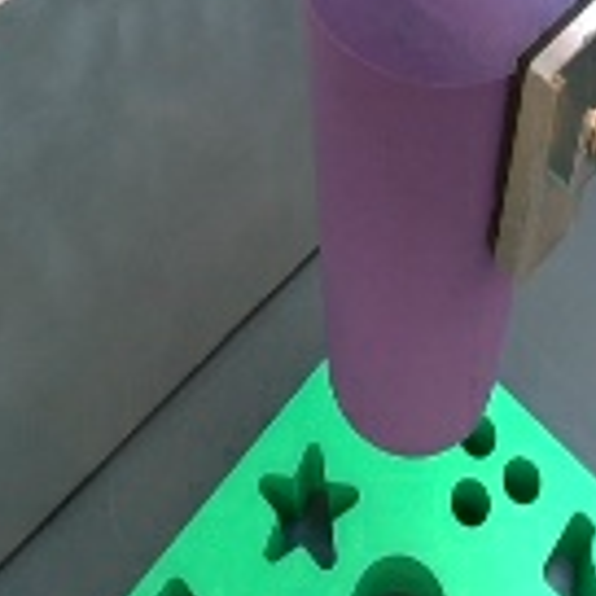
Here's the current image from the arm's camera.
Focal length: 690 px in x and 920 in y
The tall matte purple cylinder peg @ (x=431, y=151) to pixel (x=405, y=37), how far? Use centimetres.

1.5

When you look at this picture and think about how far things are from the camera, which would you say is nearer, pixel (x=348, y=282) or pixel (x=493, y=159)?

pixel (x=493, y=159)

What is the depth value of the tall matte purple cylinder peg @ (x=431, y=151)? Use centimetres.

11.5

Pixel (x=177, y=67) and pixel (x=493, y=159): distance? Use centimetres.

37.6

